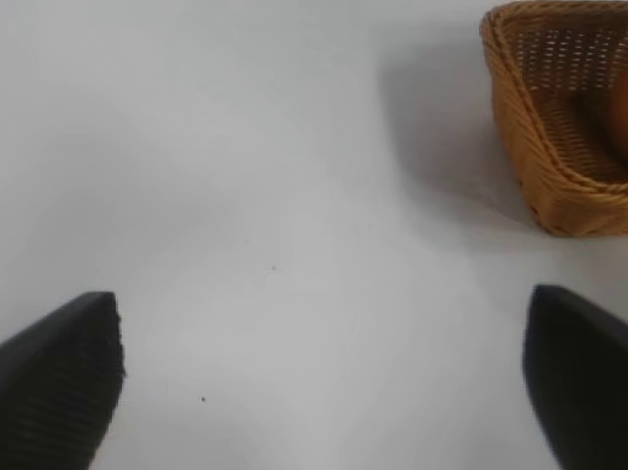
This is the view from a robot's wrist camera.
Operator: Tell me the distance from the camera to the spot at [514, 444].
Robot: 350 mm
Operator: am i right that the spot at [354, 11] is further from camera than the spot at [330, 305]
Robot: Yep
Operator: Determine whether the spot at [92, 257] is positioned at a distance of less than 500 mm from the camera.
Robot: Yep
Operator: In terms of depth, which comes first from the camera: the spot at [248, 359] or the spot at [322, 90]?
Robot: The spot at [248, 359]
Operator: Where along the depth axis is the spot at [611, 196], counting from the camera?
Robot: 368 mm
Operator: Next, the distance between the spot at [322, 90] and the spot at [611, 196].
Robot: 244 mm
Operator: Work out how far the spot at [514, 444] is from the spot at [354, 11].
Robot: 408 mm
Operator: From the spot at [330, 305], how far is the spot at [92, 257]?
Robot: 154 mm
